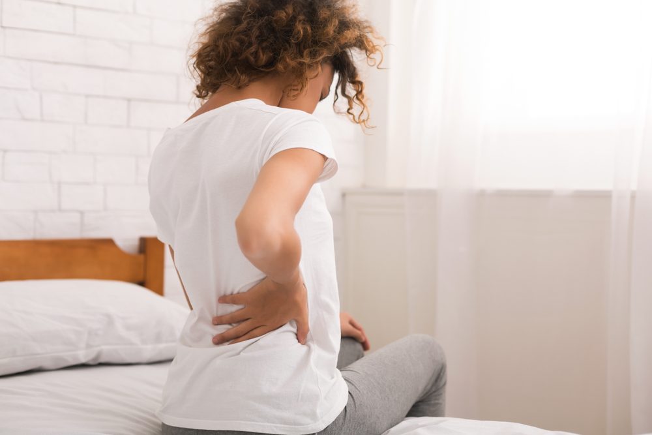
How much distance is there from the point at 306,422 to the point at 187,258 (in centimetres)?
30

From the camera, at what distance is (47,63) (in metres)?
1.97

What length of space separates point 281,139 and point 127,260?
144 centimetres

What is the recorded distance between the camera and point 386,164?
2625 millimetres

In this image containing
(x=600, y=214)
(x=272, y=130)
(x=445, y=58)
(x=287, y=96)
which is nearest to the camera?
(x=272, y=130)

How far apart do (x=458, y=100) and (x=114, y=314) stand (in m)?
1.22

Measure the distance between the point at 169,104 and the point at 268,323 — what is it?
1.47m

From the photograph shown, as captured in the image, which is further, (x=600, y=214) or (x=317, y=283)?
(x=600, y=214)

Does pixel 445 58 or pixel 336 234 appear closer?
pixel 445 58

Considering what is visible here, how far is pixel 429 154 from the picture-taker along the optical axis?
2.18 meters

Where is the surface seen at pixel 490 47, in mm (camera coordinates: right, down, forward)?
(516, -533, 1974)

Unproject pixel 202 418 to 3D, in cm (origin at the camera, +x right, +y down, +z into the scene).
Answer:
(-17, 28, 88)

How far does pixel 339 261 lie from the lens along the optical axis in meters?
2.70

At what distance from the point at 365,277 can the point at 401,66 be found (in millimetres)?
870

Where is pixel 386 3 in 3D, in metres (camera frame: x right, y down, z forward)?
(0.25, -0.88, 2.58)

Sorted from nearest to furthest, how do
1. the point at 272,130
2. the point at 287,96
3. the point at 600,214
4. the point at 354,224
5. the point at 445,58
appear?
the point at 272,130 < the point at 287,96 < the point at 600,214 < the point at 445,58 < the point at 354,224

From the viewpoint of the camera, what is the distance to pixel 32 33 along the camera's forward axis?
1942 millimetres

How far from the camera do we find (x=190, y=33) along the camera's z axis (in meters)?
2.22

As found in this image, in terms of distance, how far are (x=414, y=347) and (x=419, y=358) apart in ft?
0.09

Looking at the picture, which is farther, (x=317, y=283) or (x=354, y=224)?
(x=354, y=224)

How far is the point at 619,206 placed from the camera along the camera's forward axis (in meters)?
1.61

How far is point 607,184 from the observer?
1808mm

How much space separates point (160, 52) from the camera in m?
2.16
